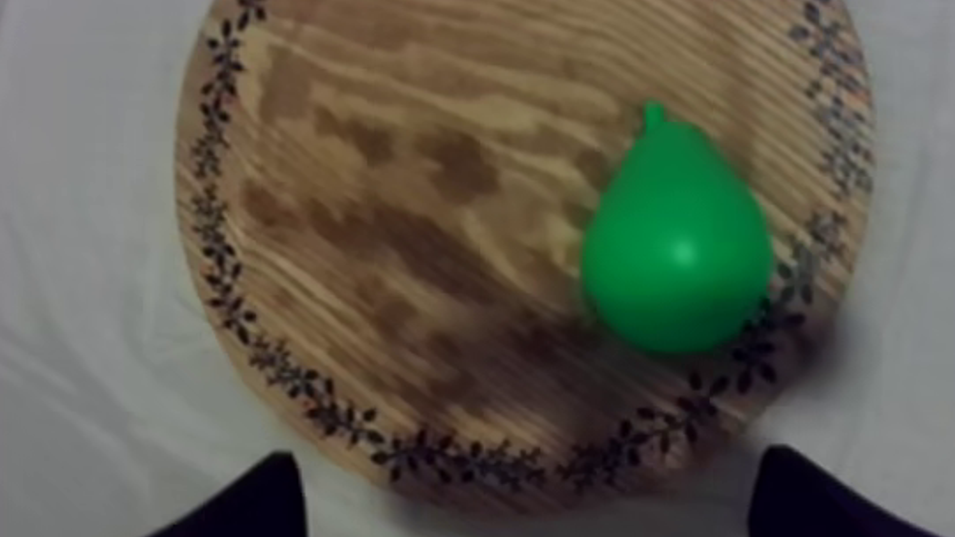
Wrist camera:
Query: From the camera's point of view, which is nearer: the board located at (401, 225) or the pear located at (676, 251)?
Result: The pear.
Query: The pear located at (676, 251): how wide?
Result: Around 2.7 inches.
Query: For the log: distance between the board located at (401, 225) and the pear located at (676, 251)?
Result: Around 5.3 inches.
